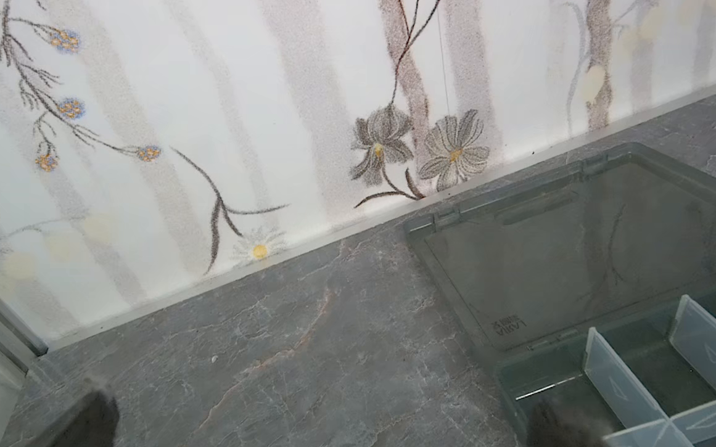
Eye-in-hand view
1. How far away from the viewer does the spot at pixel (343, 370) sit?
It's 405 mm away.
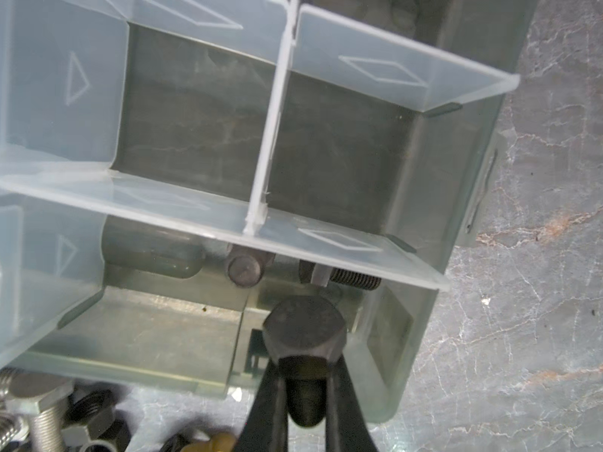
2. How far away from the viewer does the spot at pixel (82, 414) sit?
It's 141 mm away.
